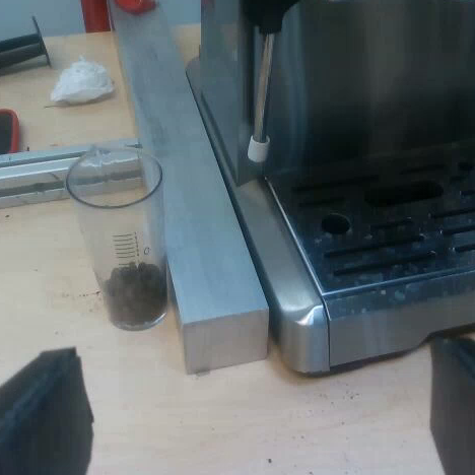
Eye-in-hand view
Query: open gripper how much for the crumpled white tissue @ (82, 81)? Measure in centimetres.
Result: 5.1 centimetres
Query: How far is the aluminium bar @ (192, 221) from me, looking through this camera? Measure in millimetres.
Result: 396 millimetres
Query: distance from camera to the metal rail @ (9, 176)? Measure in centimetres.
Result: 45.8 centimetres
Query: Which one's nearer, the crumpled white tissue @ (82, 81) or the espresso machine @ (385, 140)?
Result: the espresso machine
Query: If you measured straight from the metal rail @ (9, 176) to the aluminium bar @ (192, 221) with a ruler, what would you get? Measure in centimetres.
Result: 15.7 centimetres
